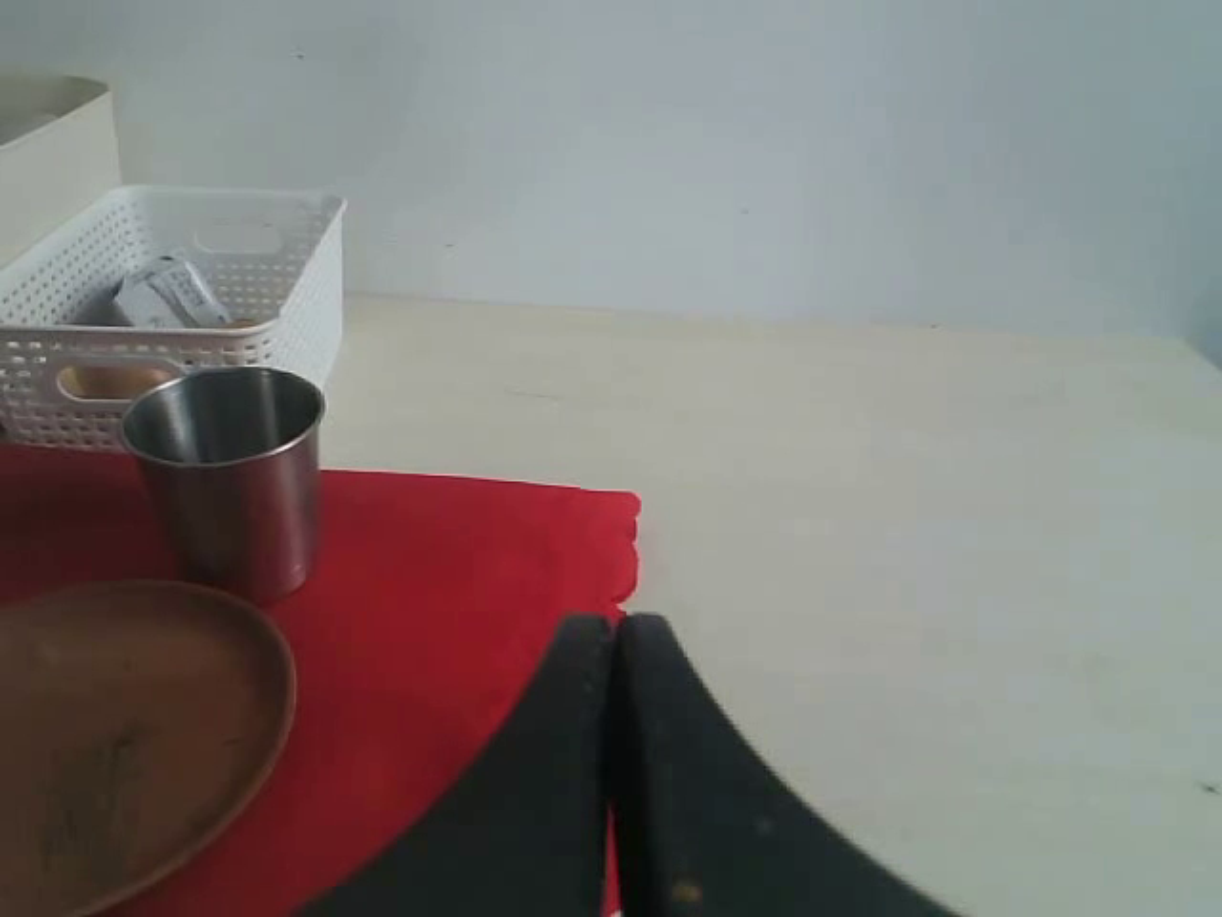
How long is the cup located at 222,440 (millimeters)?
I'd put the cup located at 222,440 at 93 mm.
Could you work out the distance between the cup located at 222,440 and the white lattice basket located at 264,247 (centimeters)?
It comes to 24.9 cm.
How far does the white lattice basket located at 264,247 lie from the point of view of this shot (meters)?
It's roughly 0.626 m from the lens.
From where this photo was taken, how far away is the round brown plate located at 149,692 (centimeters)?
The round brown plate located at 149,692 sits about 34.8 cm away.
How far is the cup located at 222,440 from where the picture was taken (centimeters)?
41.8 cm.
